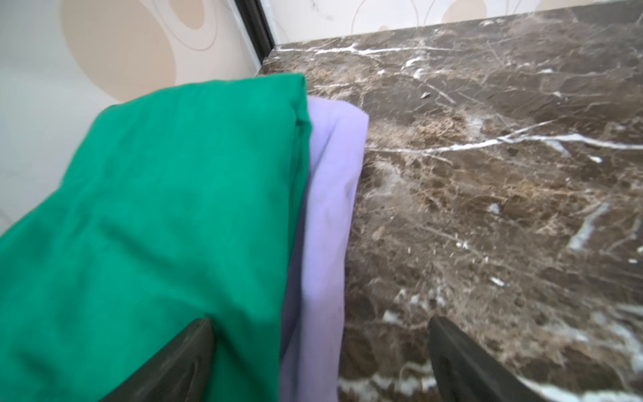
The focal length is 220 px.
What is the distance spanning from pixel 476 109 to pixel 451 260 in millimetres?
145

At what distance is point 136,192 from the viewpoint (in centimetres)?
13.3

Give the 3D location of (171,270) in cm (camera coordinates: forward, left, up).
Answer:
(10.6, 6.9, -3.1)

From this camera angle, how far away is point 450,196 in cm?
17.5

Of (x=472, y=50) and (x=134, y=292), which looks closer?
(x=134, y=292)

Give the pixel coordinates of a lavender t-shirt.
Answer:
[331,209]

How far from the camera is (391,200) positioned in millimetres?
184

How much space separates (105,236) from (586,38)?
0.436 meters

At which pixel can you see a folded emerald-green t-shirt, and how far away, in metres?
(156, 226), 0.119 metres

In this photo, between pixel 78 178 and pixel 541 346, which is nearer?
pixel 541 346

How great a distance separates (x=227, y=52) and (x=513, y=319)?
0.447 m

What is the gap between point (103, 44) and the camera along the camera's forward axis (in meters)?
0.219

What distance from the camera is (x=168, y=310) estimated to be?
0.099 meters

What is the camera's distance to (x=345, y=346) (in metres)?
0.140

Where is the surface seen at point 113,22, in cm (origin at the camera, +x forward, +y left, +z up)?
(22.4, 20.6, 16.7)

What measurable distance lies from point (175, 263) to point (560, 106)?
30.8cm

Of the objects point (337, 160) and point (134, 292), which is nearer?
point (134, 292)

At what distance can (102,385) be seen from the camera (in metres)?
0.093

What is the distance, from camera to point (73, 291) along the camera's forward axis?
113 millimetres
